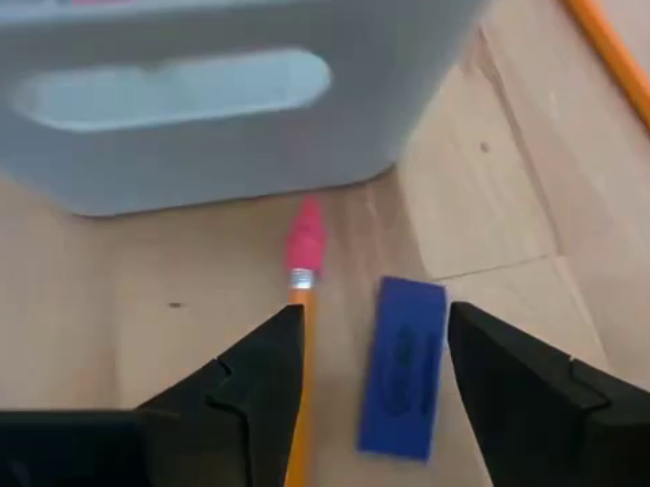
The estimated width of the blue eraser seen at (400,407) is 2 cm.
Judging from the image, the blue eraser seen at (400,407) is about 5 cm long.
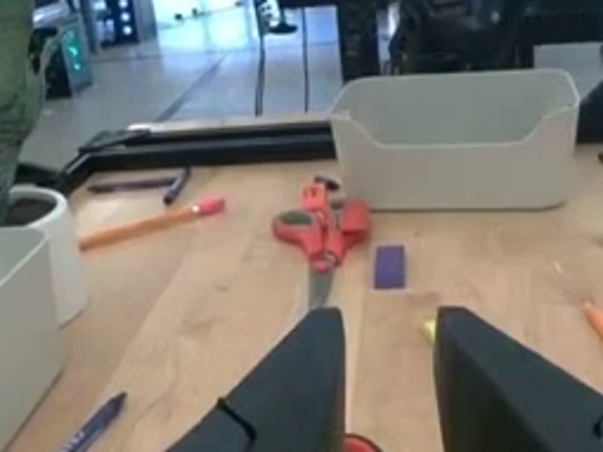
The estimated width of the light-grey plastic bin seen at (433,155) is 17 cm.
